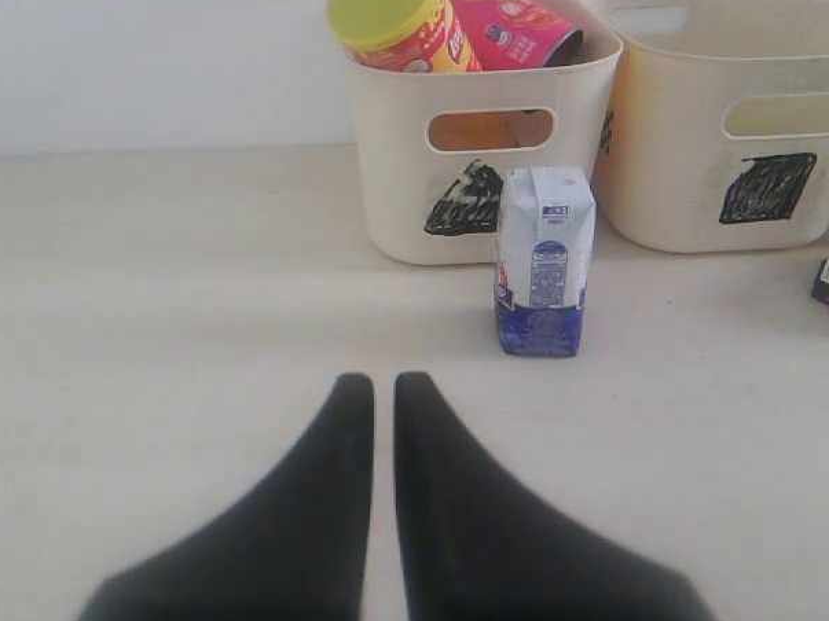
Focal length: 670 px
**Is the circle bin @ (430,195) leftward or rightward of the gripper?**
Right

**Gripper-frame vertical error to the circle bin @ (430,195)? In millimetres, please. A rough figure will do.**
Down by 42 mm

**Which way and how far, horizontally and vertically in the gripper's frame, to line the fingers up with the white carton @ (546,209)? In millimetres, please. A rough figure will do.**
Right by 80 mm; down by 23 mm

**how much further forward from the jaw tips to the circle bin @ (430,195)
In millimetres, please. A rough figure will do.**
333 mm

